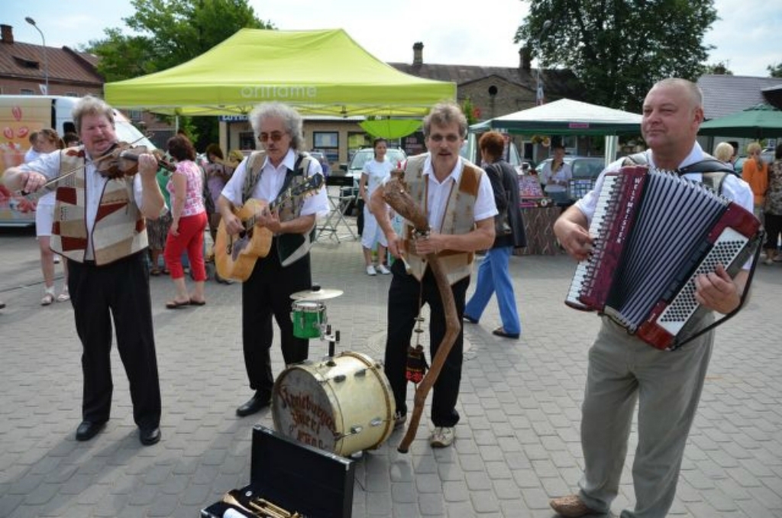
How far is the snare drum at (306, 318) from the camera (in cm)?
330.1
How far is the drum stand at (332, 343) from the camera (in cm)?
329.9
